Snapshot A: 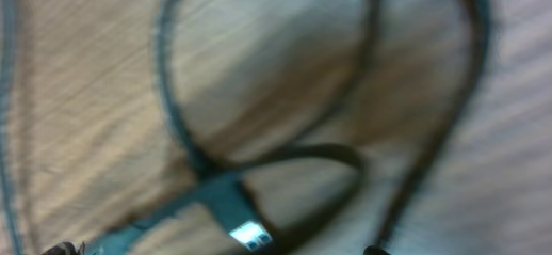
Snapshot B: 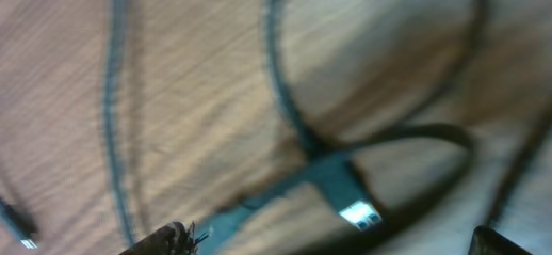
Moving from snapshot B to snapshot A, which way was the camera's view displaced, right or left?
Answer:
Right.
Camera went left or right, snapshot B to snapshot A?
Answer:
Right.
